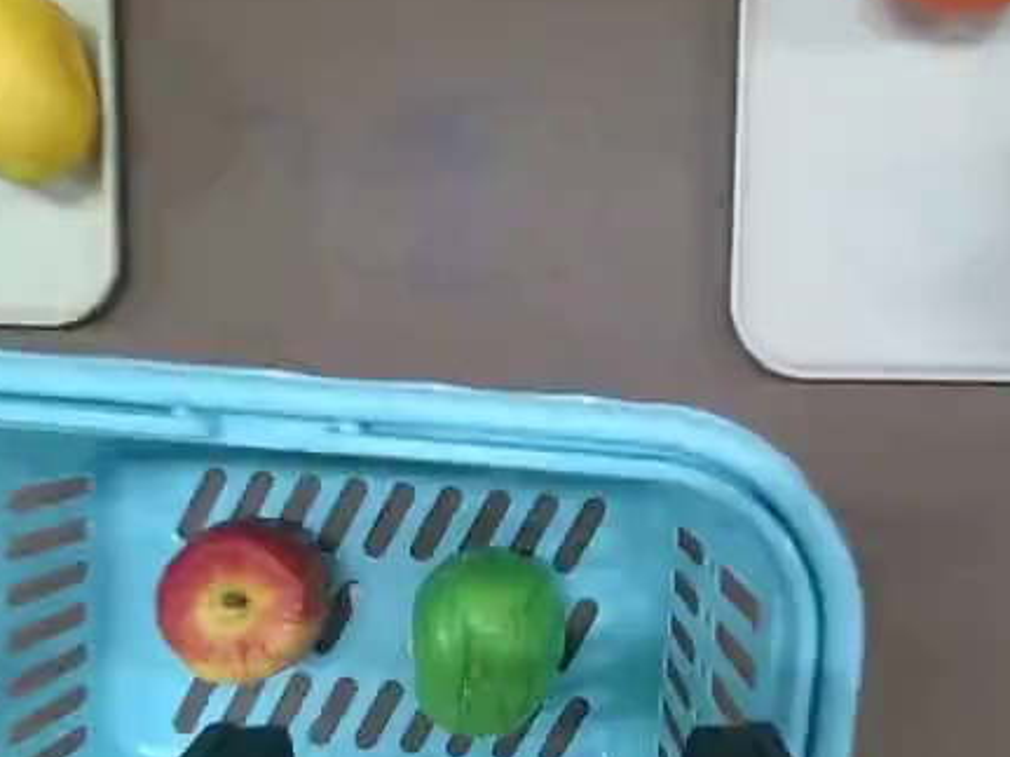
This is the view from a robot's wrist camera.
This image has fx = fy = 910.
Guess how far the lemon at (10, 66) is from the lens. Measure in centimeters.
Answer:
approximately 34.3cm
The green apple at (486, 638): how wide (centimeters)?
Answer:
approximately 6.0cm
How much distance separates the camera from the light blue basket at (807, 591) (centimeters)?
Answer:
approximately 23.7cm
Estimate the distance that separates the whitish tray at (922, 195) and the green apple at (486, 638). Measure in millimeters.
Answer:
approximately 265mm
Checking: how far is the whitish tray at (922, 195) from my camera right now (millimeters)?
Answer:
approximately 392mm
